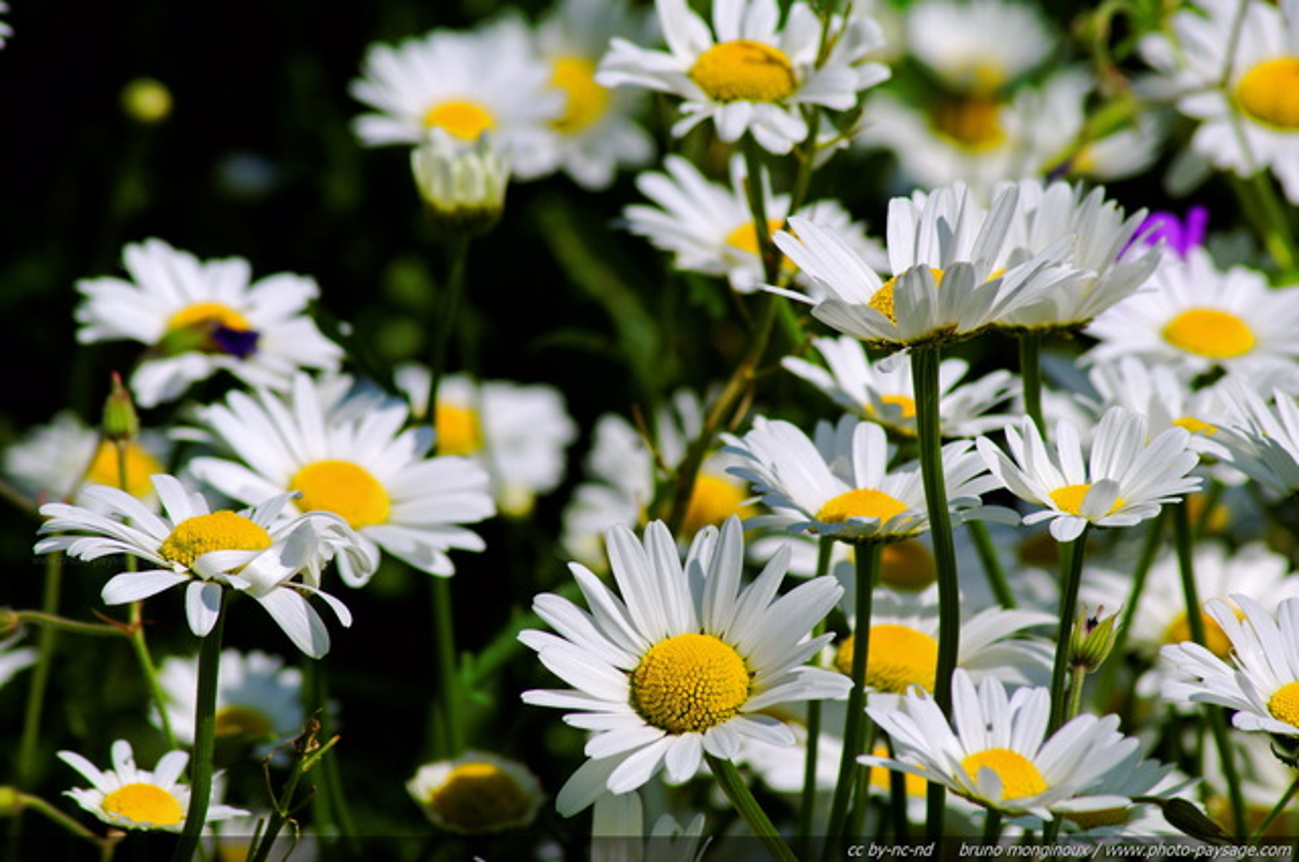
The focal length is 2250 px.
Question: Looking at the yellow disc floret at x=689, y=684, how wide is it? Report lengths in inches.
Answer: ~0.6 in

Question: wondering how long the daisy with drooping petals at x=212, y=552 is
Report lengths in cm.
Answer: ~4.3 cm

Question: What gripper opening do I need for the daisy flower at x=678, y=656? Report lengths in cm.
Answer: ~4.4 cm

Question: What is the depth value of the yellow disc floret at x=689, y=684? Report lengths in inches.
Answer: ~11.5 in

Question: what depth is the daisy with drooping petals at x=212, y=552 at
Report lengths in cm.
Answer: ~28.8 cm

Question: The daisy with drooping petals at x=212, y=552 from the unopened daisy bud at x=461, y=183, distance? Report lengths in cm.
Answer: ~11.3 cm

